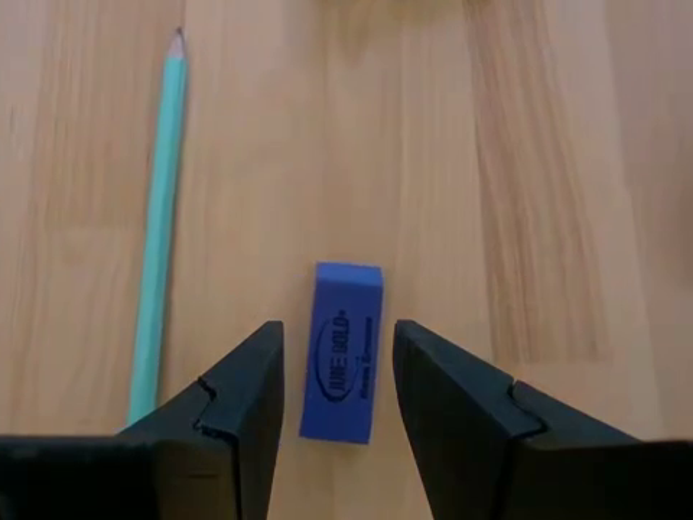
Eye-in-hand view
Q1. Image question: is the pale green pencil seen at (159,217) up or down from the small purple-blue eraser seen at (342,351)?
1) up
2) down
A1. 1

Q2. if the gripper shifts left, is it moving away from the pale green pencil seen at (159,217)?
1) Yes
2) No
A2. 2

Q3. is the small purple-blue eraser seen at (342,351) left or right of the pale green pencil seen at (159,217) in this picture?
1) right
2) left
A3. 1

